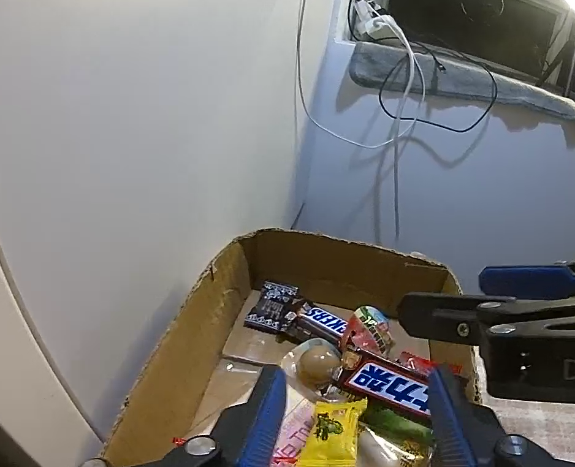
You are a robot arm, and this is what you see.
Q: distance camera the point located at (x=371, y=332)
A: Roughly 0.24m
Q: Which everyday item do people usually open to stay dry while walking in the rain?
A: An umbrella
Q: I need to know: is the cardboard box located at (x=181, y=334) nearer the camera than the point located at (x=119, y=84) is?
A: No
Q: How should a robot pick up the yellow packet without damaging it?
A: It should pinch the packet gently and lift it slowly so the wrapper doesn't tear or get crushed.
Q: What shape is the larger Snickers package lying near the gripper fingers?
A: It is a long, narrow rectangular bar.
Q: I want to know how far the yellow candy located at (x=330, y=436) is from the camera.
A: Roughly 0.16m
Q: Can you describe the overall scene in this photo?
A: An open container holding assorted wrapped snacks sits near a pale wall, with dark gripper parts reaching in from the edges of the view. In the background, loose cables hang in front of a bluish wall below a window-like opening.
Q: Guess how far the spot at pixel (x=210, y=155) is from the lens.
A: Roughly 0.29m
